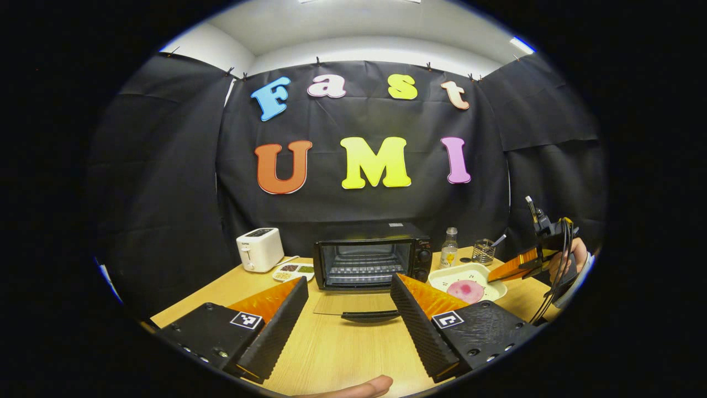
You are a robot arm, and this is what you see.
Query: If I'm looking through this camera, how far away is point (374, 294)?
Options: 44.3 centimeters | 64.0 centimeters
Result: 44.3 centimeters
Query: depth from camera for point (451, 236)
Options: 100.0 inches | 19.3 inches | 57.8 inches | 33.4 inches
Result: 19.3 inches
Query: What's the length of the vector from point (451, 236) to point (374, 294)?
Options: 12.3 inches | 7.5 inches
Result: 12.3 inches
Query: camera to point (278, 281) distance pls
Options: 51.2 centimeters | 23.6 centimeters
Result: 51.2 centimeters
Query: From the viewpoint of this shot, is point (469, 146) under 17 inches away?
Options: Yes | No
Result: No
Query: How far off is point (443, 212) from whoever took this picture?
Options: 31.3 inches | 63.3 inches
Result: 31.3 inches
